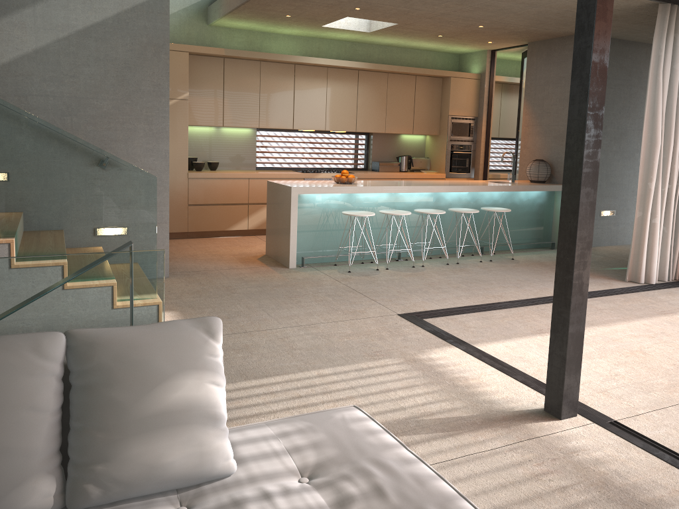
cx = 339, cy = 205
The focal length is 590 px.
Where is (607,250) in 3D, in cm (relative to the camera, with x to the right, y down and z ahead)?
(376, 64, 821)

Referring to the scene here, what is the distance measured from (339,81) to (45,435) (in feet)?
25.3

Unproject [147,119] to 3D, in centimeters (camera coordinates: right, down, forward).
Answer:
(-183, -82, 558)

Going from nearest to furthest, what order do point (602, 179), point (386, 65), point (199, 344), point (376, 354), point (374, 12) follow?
point (199, 344) → point (376, 354) → point (374, 12) → point (602, 179) → point (386, 65)

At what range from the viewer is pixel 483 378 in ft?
12.0

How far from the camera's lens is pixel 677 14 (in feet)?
20.0

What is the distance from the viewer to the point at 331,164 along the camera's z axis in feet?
31.5

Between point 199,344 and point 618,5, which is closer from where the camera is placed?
point 199,344

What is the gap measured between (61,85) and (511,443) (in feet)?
15.3

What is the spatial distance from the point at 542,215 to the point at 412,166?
2417 mm

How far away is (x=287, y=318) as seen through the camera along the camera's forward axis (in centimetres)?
468

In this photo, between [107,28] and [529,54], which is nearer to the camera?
[107,28]

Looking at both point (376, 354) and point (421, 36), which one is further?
point (421, 36)

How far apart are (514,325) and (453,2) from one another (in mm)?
3575

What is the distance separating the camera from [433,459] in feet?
8.86

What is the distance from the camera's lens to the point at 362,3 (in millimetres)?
6592

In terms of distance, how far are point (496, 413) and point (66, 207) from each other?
316 centimetres

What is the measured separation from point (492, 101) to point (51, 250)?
296 inches

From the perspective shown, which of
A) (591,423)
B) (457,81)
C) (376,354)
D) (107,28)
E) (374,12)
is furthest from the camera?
(457,81)

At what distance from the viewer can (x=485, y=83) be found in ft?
31.7

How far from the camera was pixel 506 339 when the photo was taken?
4450mm

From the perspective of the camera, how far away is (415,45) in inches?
371

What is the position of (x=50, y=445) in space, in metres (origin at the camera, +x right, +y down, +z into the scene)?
(-0.81, 0.67, 1.63)
